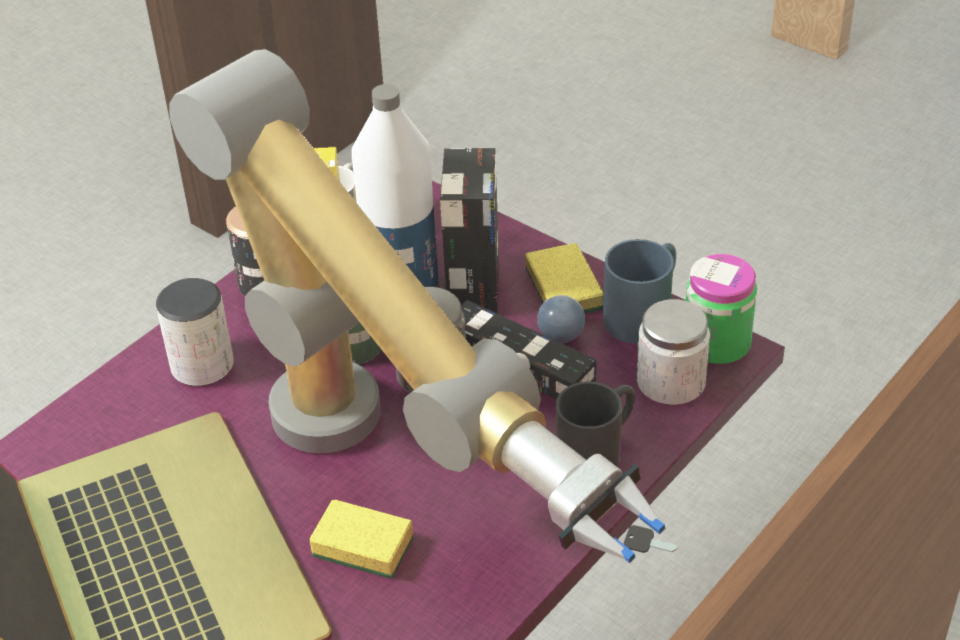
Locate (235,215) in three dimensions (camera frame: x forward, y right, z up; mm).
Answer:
(1873, -294, 126)

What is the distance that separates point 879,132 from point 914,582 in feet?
7.438

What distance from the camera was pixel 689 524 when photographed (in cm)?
286.1

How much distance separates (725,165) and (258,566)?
2.300 m

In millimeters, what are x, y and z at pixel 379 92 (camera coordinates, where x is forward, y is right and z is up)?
(1700, -110, 249)

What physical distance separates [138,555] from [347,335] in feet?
1.044

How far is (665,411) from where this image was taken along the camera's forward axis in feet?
5.772

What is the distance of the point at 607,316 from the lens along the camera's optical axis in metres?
1.845

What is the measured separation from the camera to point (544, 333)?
182.7cm

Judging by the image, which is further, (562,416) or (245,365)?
(245,365)

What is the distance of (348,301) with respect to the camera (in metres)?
1.545

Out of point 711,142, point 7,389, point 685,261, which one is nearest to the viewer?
point 7,389

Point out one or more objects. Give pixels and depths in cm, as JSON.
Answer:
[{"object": "laptop", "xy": [150, 547], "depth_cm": 162.1}]

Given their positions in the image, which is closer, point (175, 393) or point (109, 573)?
point (109, 573)

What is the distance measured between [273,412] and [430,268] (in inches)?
10.24

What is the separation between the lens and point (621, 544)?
56.56 inches

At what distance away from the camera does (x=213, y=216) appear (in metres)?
3.478

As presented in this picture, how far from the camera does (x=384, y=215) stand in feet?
5.779
